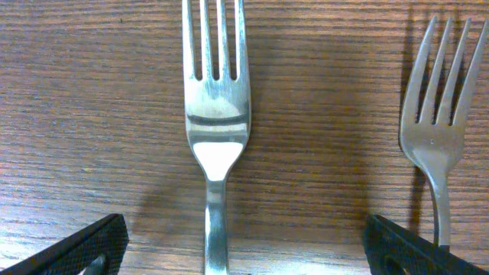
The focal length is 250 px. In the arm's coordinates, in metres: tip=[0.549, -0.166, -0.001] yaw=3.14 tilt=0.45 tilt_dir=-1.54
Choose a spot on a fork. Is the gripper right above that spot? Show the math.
Fork: pixel (432, 140)
Where the gripper would land: (242, 222)
Error right in the picture ≈ 0.075 m
Error up in the picture ≈ 0.033 m
Picture right, in the arm's axes = (cos(yaw), sin(yaw)) = (cos(3.14), sin(3.14)) = (-1.000, 0.002)
Picture up, in the arm's axes = (-sin(yaw), cos(yaw)) = (-0.002, -1.000)
Move = error right × picture right + error up × picture up = 0.075 × (-1.000, 0.002) + 0.033 × (-0.002, -1.000) = (-0.075, -0.033) m
New position = tip + move = (0.549, -0.166) + (-0.075, -0.033) = (0.474, -0.199) m
Length of the move = √((-0.075)² + (-0.033)²) = 0.082 m
Lined up (within 0.02 m)? 0.082 ≥ 0.02, so no
